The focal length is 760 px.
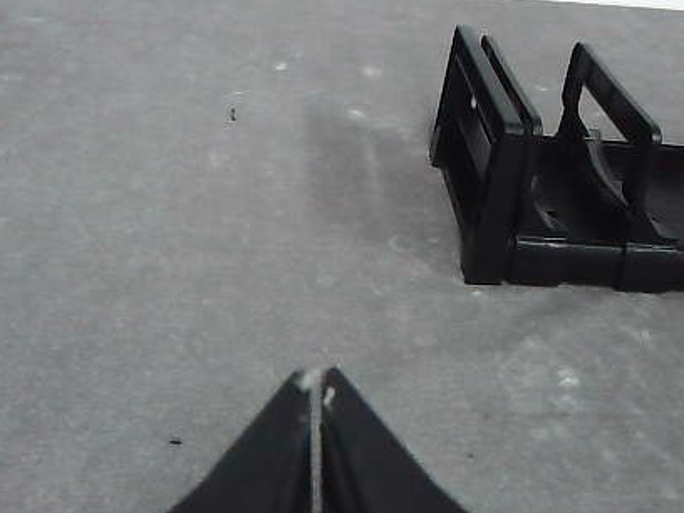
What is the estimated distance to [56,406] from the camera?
26.5cm

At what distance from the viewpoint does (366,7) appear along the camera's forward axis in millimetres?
655

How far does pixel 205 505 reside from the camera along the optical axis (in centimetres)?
8.4

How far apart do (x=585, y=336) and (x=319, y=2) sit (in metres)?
0.431

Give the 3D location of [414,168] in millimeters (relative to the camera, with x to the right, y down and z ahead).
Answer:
(41, -50, 429)

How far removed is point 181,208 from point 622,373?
211 millimetres

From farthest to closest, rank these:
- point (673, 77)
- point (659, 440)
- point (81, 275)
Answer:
point (673, 77) > point (81, 275) > point (659, 440)

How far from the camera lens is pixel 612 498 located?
26.0cm

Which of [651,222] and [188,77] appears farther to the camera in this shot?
[188,77]

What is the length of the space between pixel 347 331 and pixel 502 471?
0.269 feet

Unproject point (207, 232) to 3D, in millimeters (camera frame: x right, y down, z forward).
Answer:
(-64, -12, 358)

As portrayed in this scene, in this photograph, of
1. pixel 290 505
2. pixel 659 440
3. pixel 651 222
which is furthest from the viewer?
pixel 651 222

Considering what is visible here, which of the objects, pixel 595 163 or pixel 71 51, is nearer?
pixel 595 163

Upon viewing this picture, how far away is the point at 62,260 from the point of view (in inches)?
13.00

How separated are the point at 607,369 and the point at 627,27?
1.524 ft

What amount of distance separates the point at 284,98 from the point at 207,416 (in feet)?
0.886

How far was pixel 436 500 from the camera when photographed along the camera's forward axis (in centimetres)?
8.5

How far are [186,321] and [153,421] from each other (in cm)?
5.3

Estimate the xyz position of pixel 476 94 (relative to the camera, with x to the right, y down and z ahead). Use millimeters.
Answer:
(63, -76, 354)

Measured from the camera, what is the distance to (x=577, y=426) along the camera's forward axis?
28.4 cm

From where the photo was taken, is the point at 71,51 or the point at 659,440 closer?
the point at 659,440

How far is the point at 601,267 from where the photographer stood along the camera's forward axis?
0.350m

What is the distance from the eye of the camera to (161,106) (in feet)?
1.512
